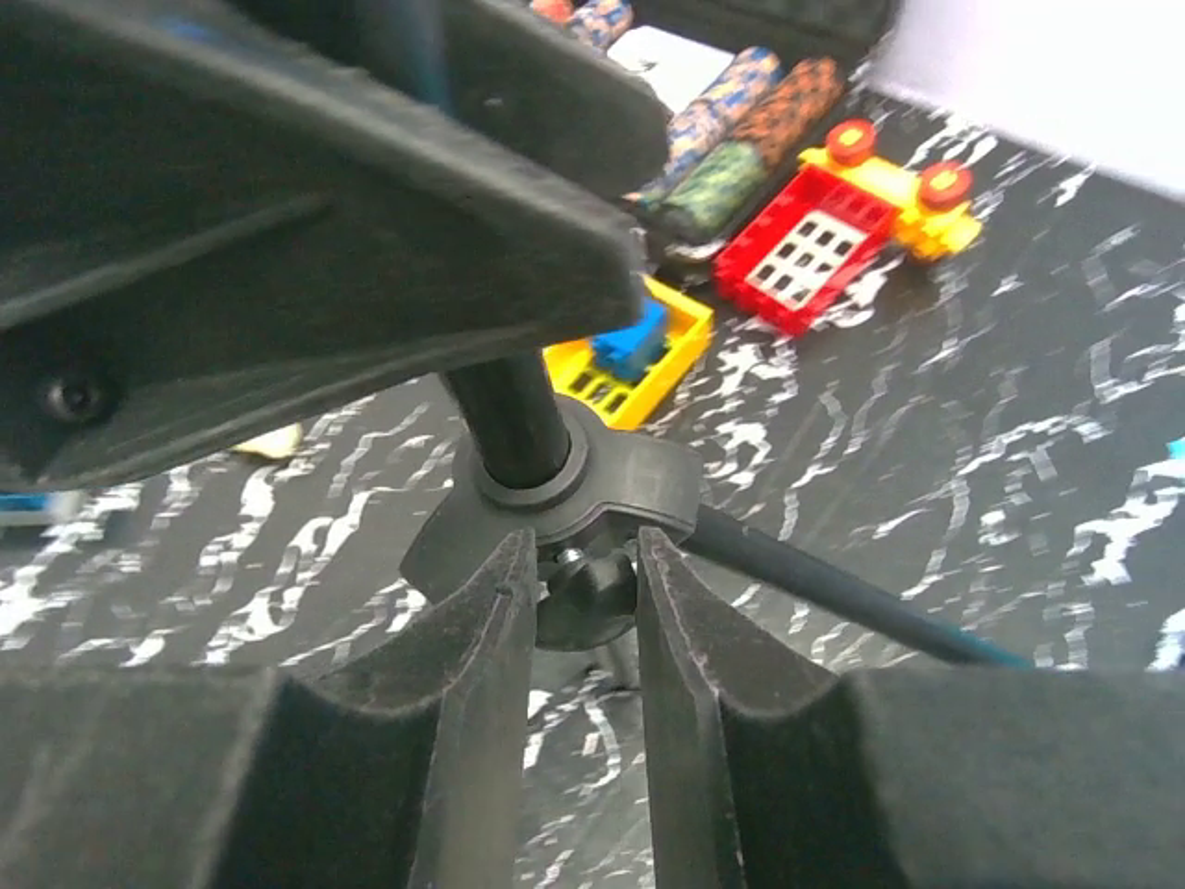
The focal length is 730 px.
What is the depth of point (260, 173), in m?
0.073
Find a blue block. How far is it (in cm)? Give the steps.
Pixel: (626, 350)
Edge pixels: (608, 372), (660, 304)
Size in the image = sqrt((660 - 608)^2 + (372 - 304)^2) = 86 px
Physical size: about 5.0 cm
Depth = focal length * physical size / size in the image = 730 * 5.0 / 86 = 42.4 cm
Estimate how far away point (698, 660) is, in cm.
8.2
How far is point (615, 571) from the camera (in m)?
0.147
